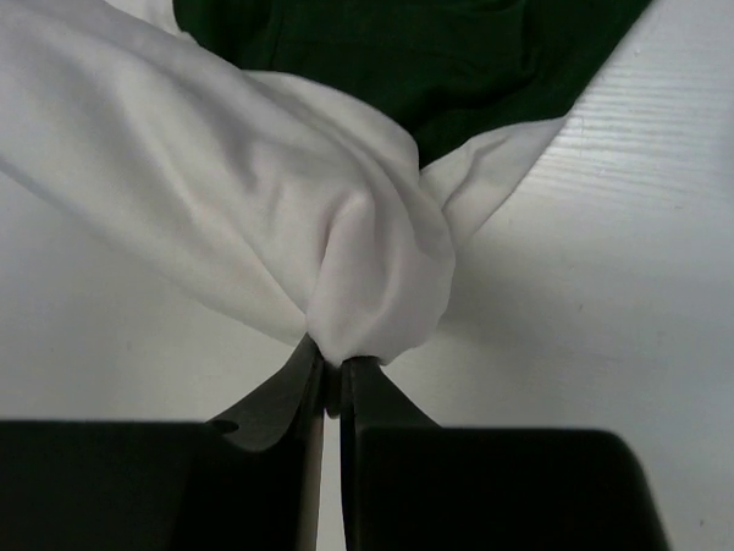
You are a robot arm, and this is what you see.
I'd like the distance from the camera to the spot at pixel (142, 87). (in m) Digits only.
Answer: 0.173
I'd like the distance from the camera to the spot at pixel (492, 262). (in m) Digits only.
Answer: 0.277
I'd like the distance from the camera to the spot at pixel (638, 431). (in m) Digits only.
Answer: 0.263
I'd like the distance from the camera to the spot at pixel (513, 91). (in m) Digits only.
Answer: 0.246
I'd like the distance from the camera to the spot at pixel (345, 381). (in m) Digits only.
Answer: 0.100
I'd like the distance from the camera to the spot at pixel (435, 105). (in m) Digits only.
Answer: 0.257
